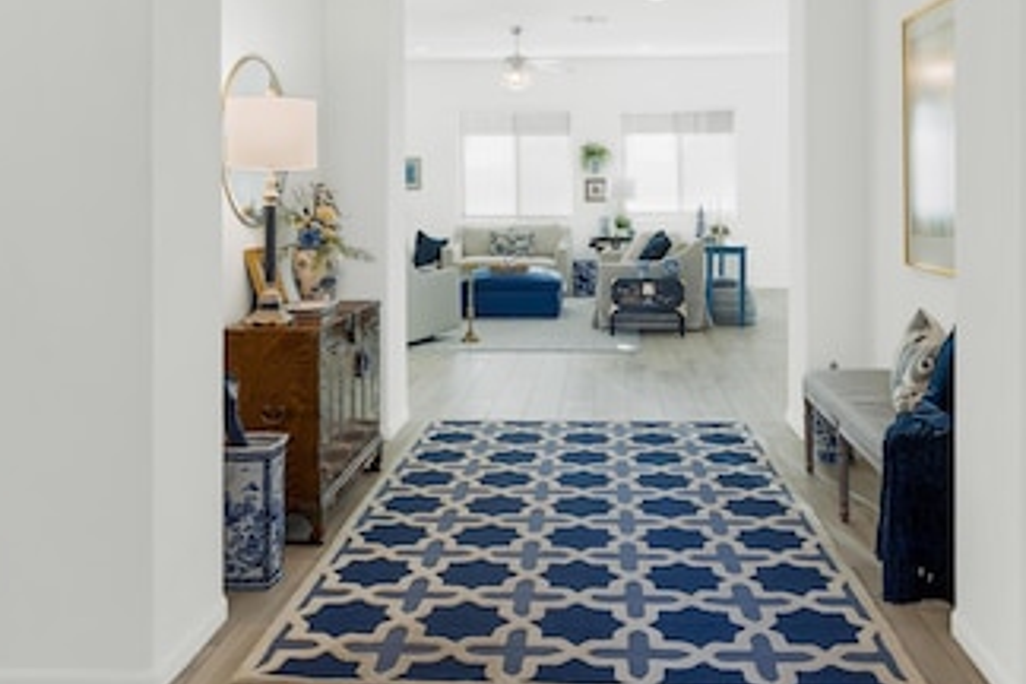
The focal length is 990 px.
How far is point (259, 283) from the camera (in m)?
3.994
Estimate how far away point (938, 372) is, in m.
3.156
